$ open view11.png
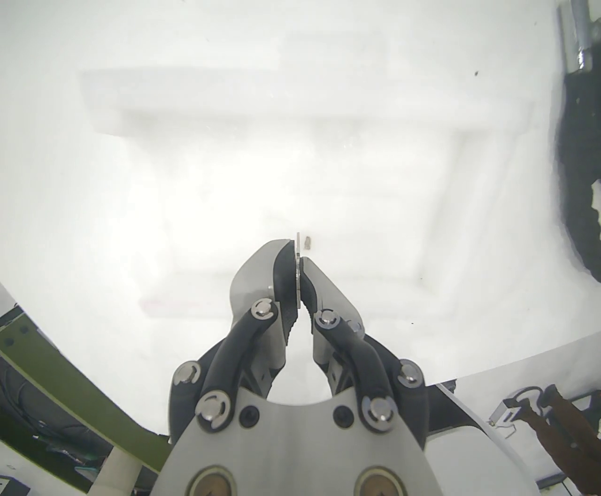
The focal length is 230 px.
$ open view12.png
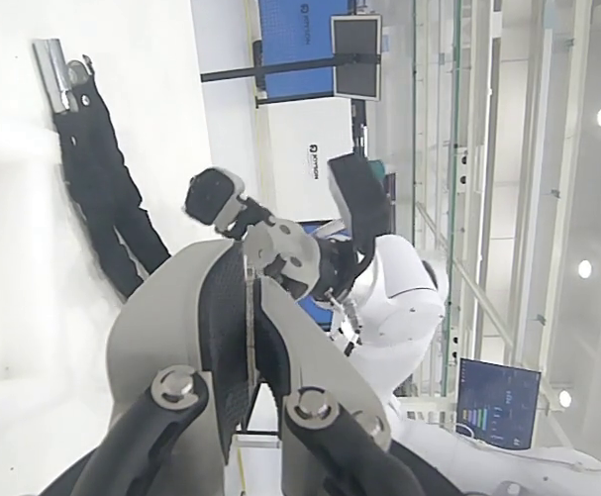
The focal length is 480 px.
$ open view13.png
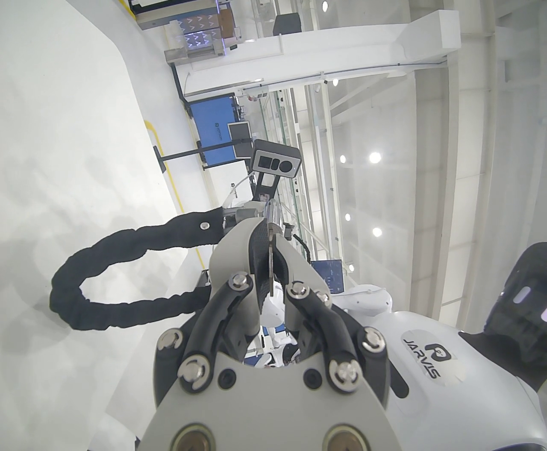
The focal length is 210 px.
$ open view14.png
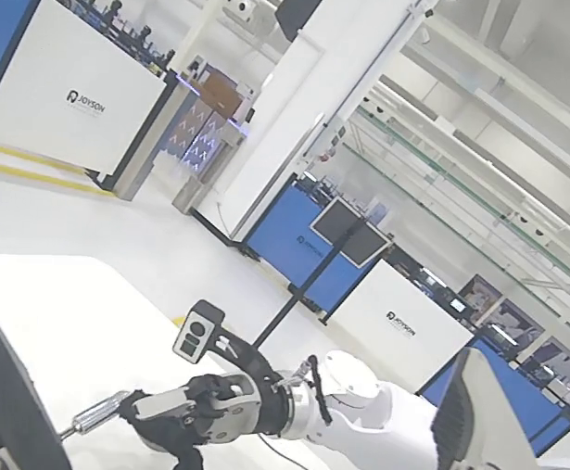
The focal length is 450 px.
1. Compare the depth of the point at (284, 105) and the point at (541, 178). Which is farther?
Out of the point at (284, 105) and the point at (541, 178), the one further from the camera is the point at (541, 178).
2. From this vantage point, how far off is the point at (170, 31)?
In camera coordinates, the point at (170, 31) has a depth of 210.2 inches.
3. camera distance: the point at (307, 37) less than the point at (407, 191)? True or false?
True
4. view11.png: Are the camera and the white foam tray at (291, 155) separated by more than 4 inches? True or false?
True
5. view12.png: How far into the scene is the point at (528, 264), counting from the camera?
The point at (528, 264) has a depth from the camera of 192.2 inches.
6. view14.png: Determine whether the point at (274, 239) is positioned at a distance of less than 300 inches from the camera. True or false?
True
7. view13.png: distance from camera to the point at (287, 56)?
The distance between the lens and the point at (287, 56) is 125.9 inches.
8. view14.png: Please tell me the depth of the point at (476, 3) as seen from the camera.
As far as I can tell, the point at (476, 3) is 195.9 inches from the camera.
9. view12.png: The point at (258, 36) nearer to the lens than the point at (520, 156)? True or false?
True
